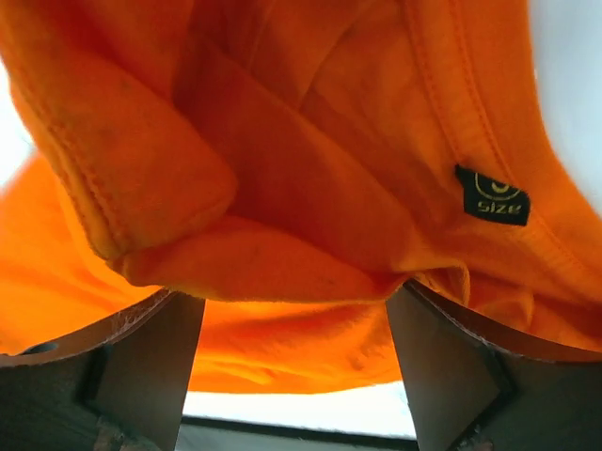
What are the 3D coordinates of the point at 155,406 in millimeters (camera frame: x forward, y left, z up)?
(97, 38, -48)

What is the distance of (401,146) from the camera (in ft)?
0.388

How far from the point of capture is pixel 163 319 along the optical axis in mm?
101

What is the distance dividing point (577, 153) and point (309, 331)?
5.14 inches

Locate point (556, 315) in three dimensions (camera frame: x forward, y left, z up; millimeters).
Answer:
(139, -98, -34)

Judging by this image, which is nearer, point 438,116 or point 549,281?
point 438,116

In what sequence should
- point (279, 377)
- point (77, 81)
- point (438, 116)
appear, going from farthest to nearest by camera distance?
point (279, 377)
point (438, 116)
point (77, 81)

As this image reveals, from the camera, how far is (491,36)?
0.312 feet

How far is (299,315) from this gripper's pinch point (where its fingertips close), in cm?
4.3

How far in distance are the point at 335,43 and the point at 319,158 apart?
35 millimetres

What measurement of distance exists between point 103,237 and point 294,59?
7.5 cm

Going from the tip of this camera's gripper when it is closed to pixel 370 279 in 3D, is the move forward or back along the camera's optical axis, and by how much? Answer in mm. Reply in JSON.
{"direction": "back", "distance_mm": 20}

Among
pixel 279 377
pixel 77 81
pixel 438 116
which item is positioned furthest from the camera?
pixel 279 377

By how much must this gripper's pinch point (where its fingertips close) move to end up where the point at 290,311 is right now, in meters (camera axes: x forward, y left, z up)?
(0.036, 0.003, -0.022)

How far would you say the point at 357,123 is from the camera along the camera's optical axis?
118mm

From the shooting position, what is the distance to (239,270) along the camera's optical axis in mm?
110

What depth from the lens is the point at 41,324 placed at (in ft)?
0.854

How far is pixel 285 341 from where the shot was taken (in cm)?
18.8

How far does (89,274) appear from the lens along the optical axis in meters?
0.217

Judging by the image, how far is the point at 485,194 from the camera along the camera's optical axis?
0.384ft

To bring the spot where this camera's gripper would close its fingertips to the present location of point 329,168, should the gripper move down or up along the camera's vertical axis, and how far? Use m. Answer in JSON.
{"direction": "up", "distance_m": 0.040}

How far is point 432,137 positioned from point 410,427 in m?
0.236

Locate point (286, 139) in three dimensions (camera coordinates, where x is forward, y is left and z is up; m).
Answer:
(0.122, 0.004, 0.029)

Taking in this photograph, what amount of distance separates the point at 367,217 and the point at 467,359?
6.0cm

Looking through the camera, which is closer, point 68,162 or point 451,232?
point 68,162

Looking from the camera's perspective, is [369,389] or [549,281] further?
[369,389]

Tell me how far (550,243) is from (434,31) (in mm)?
79
